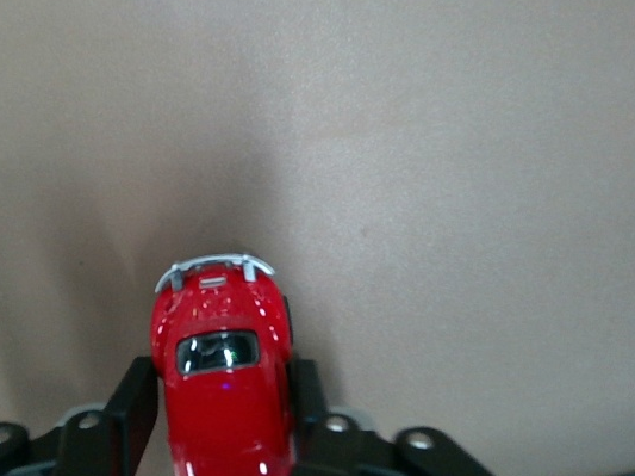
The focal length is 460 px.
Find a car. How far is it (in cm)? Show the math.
Position in the image: (222, 326)
Edges: (163, 379), (287, 377)
Size in the image = √((287 - 163)² + (379 - 377)²) = 124 px
Physical size ≈ 3.6 cm
Distance from the camera = focal length · physical size / size in the image = 460 · 3.6 / 124 = 13.4 cm
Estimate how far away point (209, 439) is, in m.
0.128
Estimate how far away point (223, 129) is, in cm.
15.5
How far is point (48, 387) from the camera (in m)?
0.161
